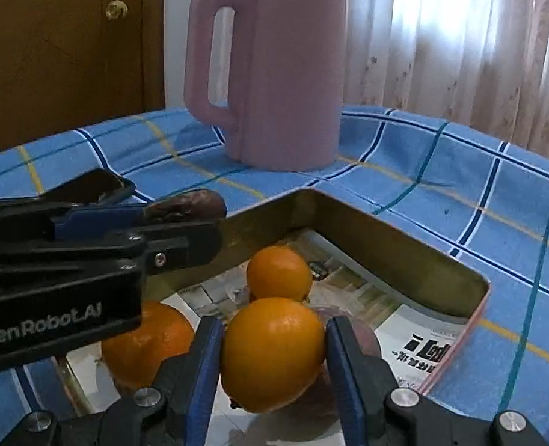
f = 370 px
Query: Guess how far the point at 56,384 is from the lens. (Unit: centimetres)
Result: 15.3 centimetres or so.
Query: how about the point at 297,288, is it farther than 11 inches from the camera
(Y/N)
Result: N.
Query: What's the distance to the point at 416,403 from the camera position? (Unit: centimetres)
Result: It's 7.0 centimetres away.
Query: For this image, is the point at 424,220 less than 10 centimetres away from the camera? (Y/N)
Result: N.
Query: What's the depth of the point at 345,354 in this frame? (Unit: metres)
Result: 0.093 metres from the camera.
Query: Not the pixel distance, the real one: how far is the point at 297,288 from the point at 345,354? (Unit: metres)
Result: My estimate is 0.115 metres.
